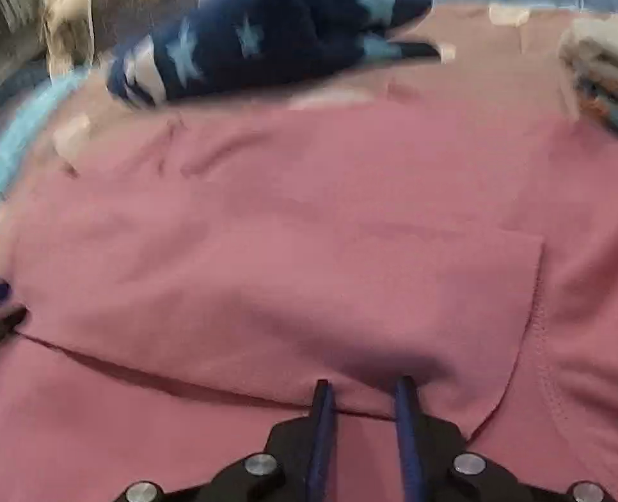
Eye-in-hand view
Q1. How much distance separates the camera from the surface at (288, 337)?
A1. 12.8 cm

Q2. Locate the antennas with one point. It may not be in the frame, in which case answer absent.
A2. absent

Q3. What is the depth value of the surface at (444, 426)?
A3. 8.4 cm

